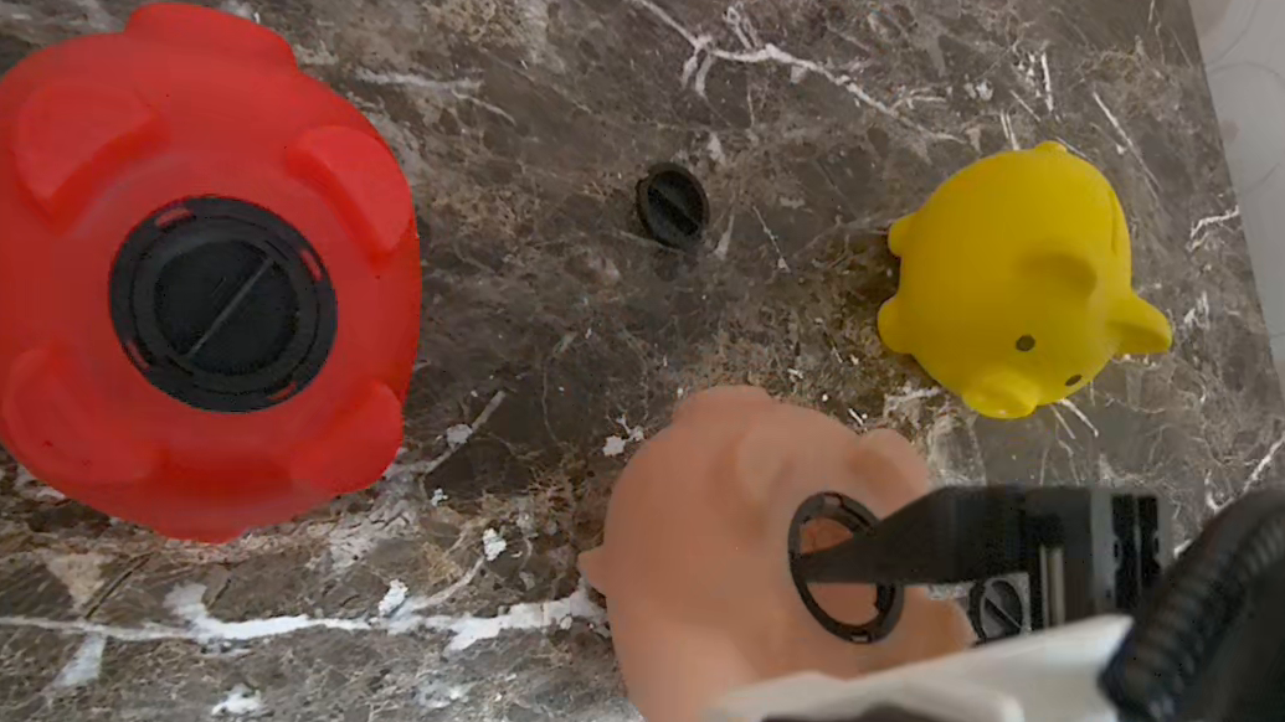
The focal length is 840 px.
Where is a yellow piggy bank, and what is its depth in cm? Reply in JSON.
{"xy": [1014, 305], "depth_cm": 36.1}
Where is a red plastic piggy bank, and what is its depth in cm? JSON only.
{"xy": [186, 269], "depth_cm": 18.0}
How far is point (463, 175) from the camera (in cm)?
32.1
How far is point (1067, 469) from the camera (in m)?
0.497
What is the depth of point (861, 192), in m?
0.438
